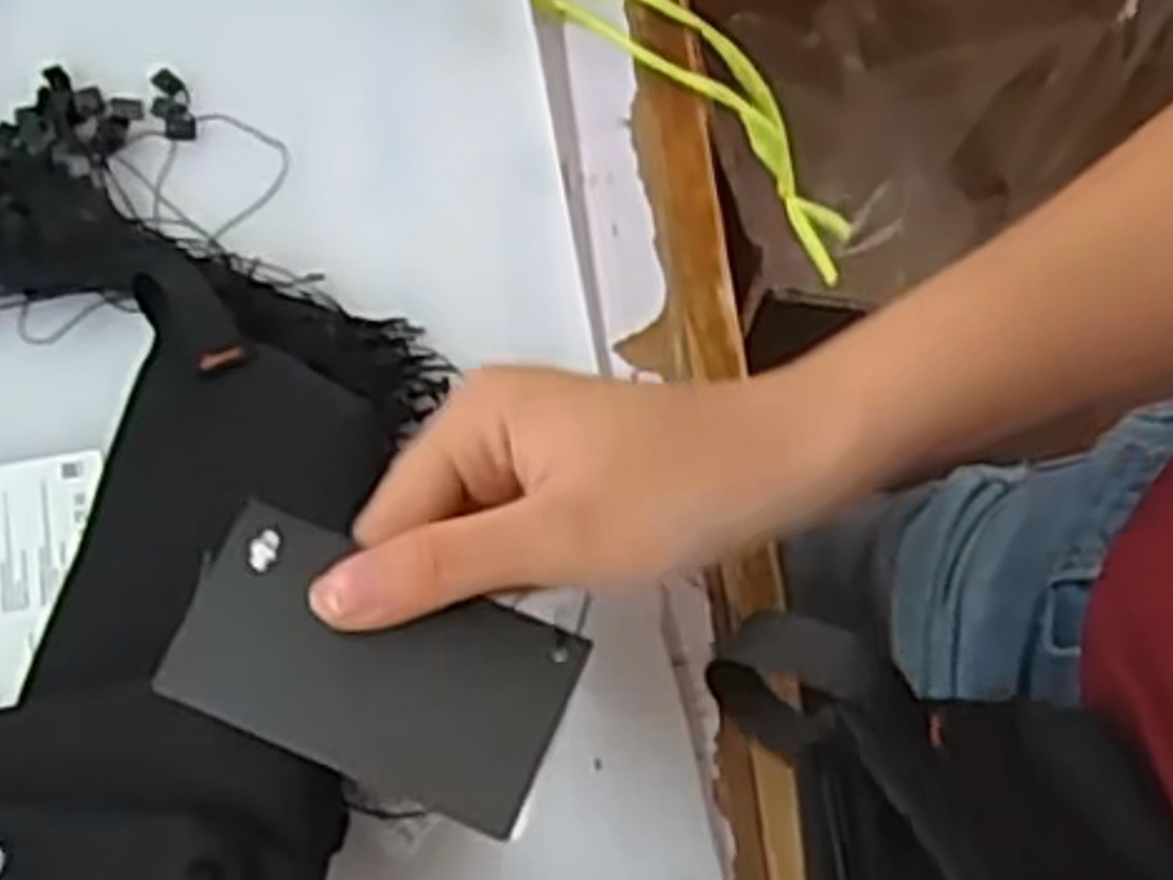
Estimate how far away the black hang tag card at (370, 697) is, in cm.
33.2
